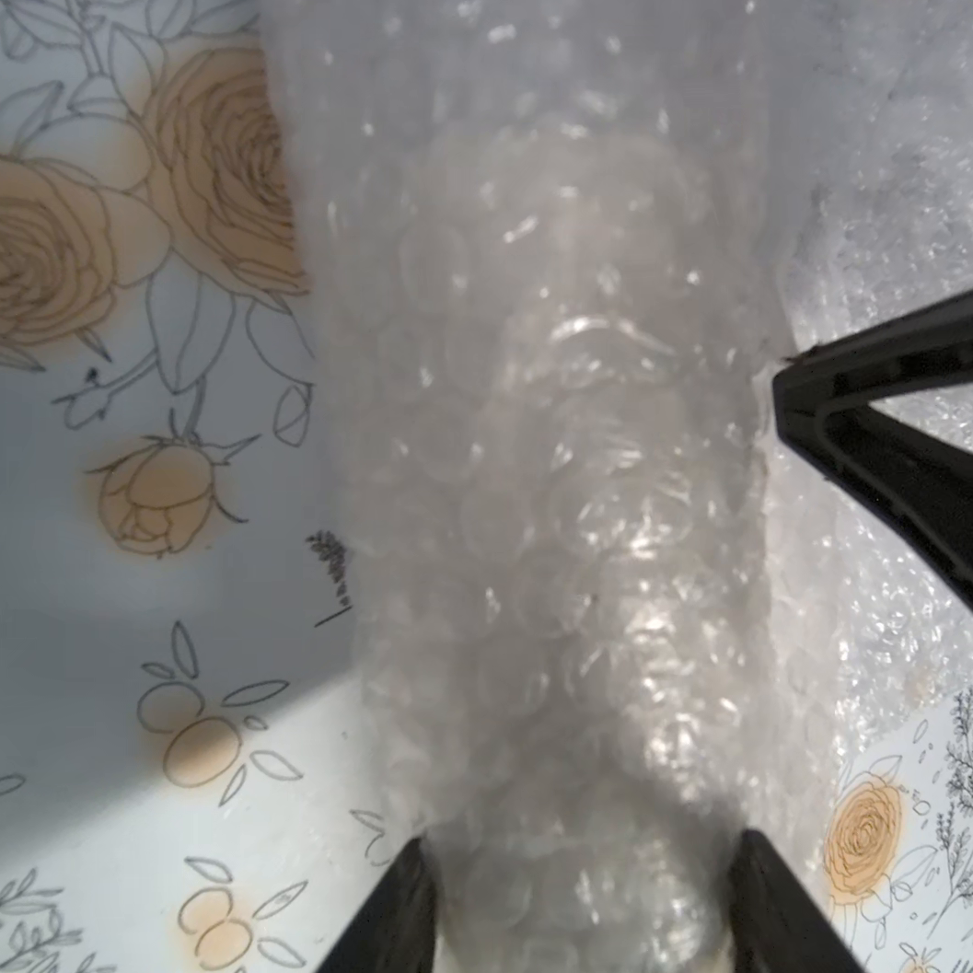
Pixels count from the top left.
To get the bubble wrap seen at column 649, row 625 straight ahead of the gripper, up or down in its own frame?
up

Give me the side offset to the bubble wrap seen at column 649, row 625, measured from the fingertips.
1.1 centimetres right

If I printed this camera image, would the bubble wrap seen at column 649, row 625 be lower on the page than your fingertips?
no

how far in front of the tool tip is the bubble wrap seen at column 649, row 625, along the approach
about 1.0 centimetres

